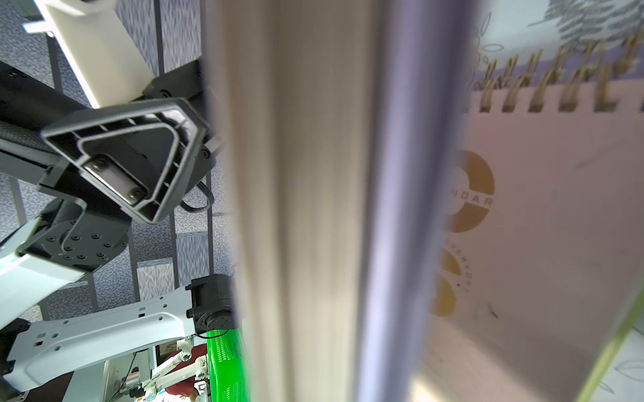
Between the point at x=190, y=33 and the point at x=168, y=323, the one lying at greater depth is the point at x=190, y=33.
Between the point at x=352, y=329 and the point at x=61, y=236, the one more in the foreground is the point at x=352, y=329.
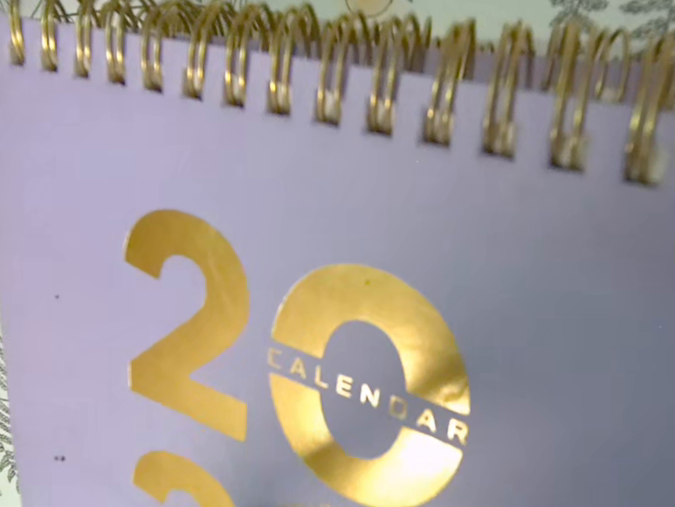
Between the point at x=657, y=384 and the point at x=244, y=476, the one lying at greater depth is the point at x=244, y=476.
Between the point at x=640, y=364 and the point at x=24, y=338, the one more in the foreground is the point at x=640, y=364.
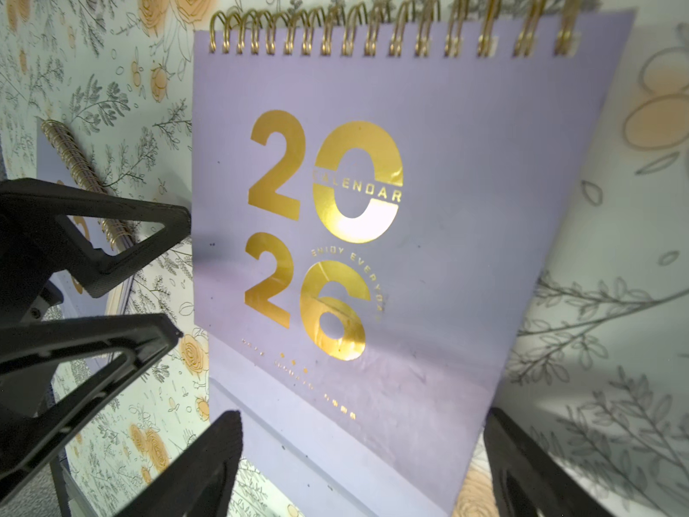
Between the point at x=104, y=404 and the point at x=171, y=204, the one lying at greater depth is the point at x=171, y=204.
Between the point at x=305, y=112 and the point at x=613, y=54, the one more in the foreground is the point at x=613, y=54.
